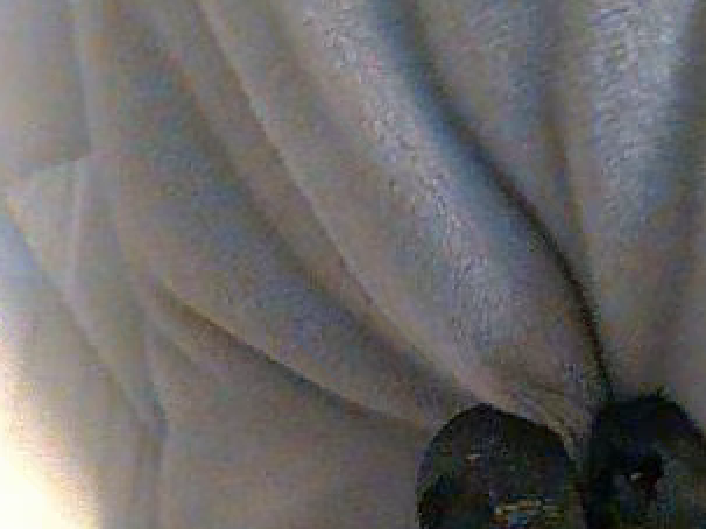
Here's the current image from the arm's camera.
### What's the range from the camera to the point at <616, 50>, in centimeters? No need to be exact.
roughly 7 cm

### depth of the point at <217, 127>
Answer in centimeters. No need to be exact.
roughly 11 cm

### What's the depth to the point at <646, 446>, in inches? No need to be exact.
roughly 3 in

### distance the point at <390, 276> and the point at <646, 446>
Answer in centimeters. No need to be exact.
roughly 3 cm

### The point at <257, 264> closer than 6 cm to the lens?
no

